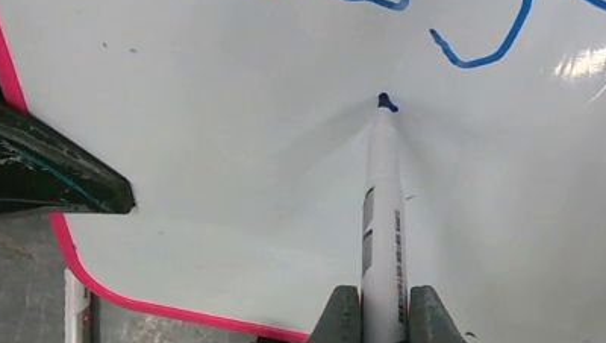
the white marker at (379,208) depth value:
15 centimeters
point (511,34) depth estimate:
16 centimeters
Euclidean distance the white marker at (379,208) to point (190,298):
14 centimeters
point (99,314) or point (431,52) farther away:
point (99,314)
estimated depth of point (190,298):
27 centimeters
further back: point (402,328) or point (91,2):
point (91,2)
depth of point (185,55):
20 centimeters
